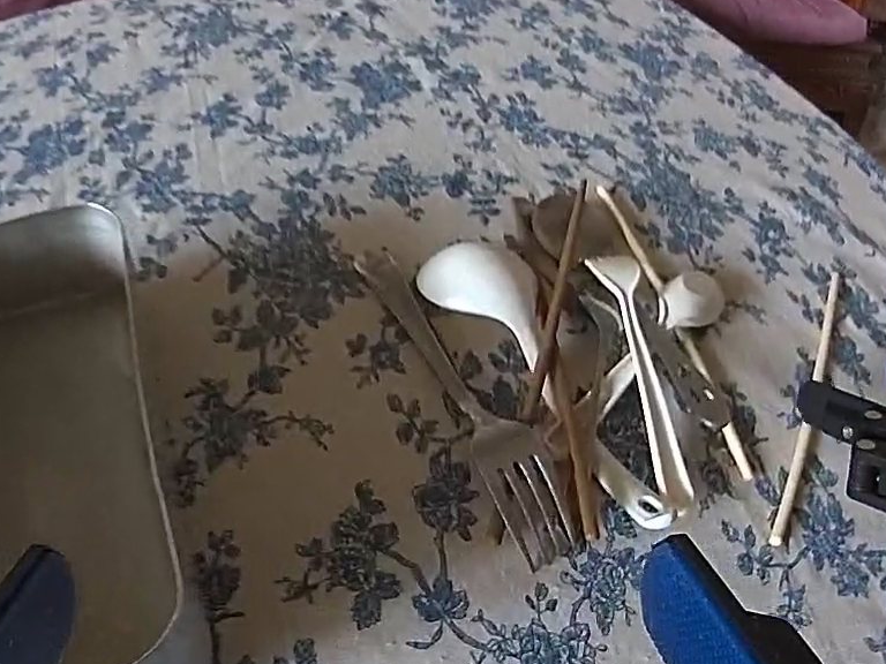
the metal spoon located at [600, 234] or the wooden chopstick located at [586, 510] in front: The wooden chopstick.
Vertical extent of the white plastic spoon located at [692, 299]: 20 mm.
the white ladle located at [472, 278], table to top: 25 mm.
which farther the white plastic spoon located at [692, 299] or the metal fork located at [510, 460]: The white plastic spoon.
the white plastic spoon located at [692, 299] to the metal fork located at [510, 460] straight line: 125 mm.
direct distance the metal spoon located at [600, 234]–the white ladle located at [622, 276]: 45 mm.
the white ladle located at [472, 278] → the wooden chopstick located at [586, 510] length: 114 mm.
